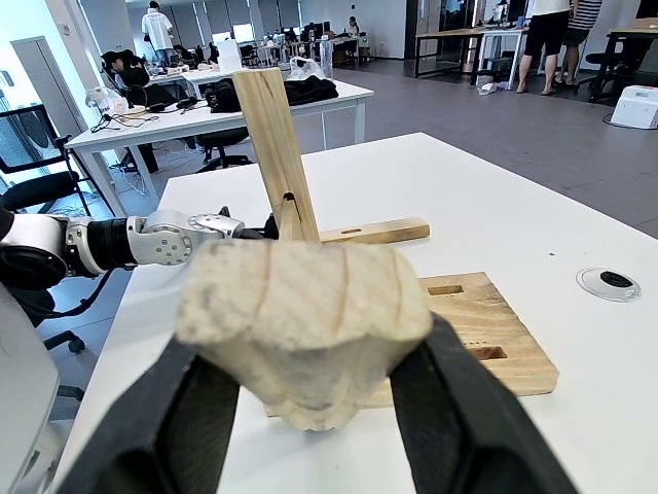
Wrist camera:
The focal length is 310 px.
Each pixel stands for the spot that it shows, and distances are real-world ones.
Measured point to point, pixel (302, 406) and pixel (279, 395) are 1.0 centimeters apart.
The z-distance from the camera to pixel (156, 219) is 37.3 centimeters.
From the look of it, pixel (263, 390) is 8.1 centimeters from the camera.
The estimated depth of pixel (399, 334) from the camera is 6.4 centimeters.
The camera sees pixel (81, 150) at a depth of 122.6 centimeters.
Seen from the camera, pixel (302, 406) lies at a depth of 9.0 centimeters.
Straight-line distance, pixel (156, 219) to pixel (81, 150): 121.2 centimeters.
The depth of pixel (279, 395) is 8.4 centimeters.
